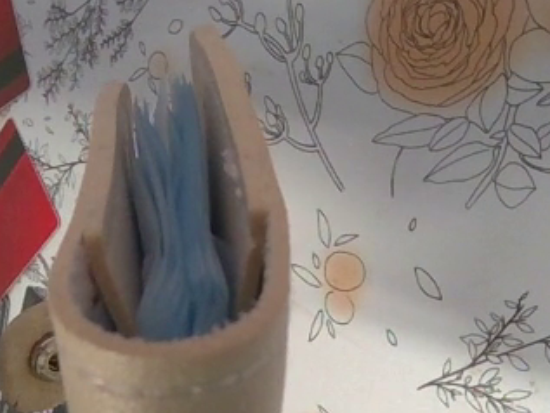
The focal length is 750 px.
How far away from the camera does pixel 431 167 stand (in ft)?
0.608

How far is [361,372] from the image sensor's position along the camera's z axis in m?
0.200

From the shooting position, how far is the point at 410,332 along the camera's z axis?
0.625 ft

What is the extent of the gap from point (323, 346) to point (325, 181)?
1.79 inches

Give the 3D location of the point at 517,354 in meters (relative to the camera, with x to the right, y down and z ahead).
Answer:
(0.054, 0.034, 0.174)

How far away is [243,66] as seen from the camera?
0.725 ft

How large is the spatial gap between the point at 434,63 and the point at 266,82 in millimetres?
51

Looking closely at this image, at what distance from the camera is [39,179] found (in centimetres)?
29.0

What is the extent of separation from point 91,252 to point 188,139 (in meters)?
0.024

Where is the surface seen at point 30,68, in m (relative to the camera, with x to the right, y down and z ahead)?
(-0.096, -0.054, 0.289)

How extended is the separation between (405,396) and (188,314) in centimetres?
14.2

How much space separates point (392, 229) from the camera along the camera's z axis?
0.632ft

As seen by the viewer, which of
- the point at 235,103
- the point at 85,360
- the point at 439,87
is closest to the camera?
the point at 85,360

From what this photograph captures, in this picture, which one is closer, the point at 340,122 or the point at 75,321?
the point at 75,321

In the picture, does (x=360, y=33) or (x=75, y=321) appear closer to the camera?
(x=75, y=321)

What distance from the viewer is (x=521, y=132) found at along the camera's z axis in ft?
0.565

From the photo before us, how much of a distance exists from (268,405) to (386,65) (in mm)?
151

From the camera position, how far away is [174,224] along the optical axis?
2.74 inches

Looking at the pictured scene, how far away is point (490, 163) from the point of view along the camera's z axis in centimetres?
17.7

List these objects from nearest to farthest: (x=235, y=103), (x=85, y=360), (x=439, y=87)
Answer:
(x=85, y=360) < (x=235, y=103) < (x=439, y=87)

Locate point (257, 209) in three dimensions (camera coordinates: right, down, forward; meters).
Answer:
(-0.002, 0.000, 0.061)

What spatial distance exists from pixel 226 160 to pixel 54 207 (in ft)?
0.744
